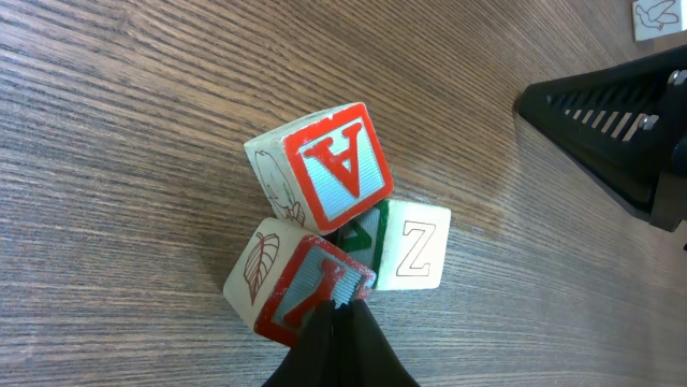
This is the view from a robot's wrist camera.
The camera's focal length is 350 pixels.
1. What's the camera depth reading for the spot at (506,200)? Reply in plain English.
Along the camera's viewing axis, the spot at (506,200) is 0.197 meters out.
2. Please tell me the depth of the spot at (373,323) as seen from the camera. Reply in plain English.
The camera is separated from the spot at (373,323) by 0.077 meters.
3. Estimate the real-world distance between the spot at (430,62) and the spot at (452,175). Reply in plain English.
As the crow flies, the spot at (430,62) to the spot at (452,175) is 0.053 meters.
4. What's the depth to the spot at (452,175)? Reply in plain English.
The photo places the spot at (452,175) at a depth of 0.169 meters.
